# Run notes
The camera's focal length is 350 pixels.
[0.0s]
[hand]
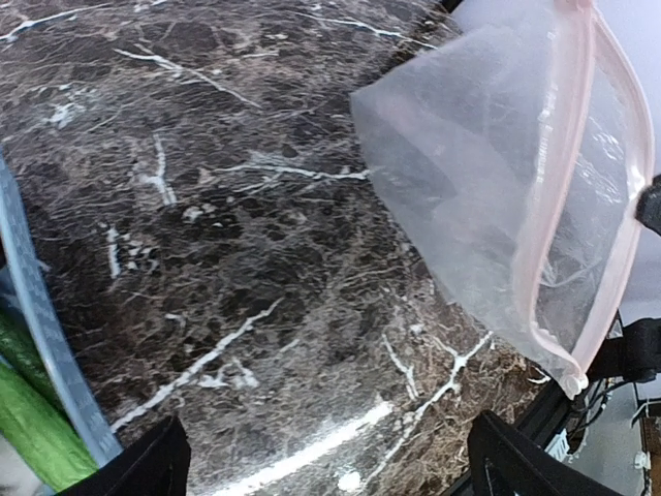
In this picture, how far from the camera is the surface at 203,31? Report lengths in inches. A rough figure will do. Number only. 13
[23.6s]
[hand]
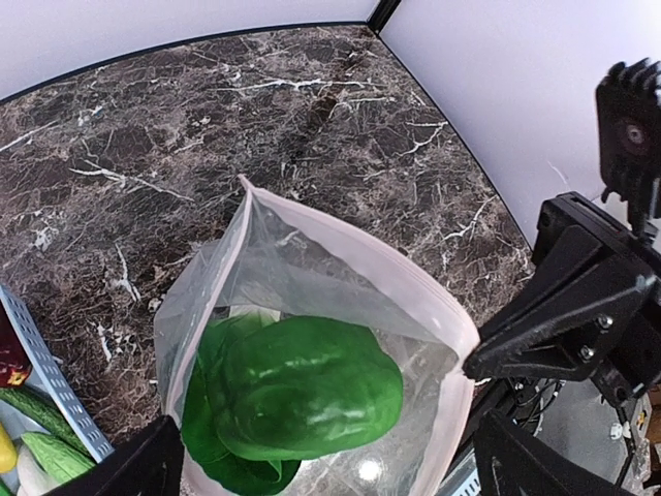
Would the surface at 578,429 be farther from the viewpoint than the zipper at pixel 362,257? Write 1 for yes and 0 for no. 1
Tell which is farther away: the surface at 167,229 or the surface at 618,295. surface at 167,229
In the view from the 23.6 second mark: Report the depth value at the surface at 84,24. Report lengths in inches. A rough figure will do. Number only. 14
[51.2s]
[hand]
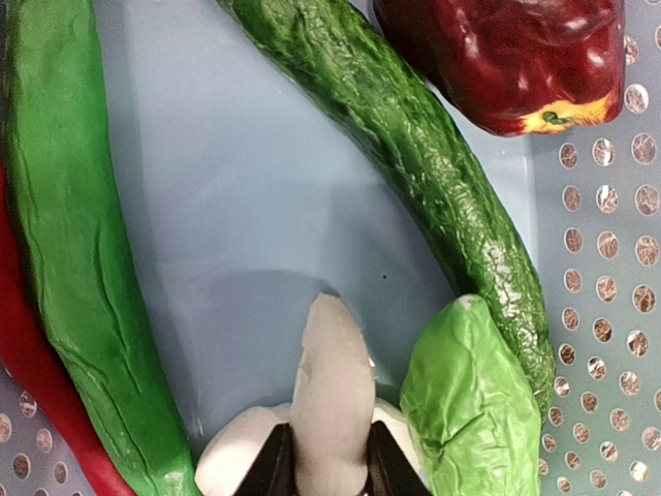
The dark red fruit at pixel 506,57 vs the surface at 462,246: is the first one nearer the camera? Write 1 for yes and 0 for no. 1
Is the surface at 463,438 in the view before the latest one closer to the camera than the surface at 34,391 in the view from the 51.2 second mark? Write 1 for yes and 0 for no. 0
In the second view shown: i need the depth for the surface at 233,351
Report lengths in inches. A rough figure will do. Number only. 6
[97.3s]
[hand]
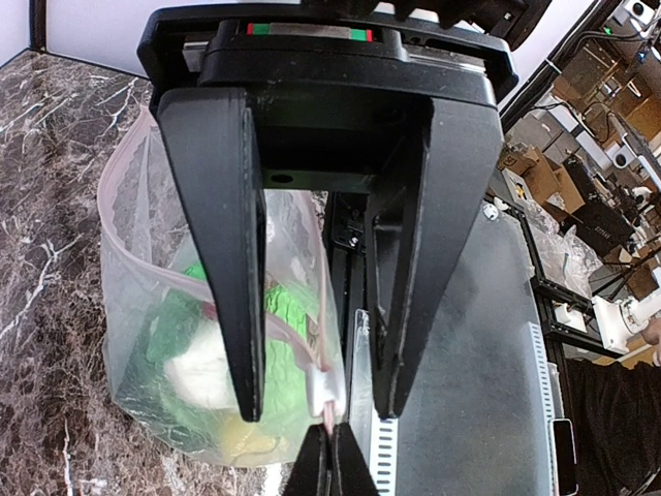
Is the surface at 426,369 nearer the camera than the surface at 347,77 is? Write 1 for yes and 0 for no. 0
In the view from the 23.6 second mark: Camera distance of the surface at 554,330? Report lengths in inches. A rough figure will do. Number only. 4
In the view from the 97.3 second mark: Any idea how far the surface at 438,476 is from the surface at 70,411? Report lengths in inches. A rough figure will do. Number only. 17
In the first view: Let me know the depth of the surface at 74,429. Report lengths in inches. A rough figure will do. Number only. 6
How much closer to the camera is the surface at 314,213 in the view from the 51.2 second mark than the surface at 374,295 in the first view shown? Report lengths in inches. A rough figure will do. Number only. 8
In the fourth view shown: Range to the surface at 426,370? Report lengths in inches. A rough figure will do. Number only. 18
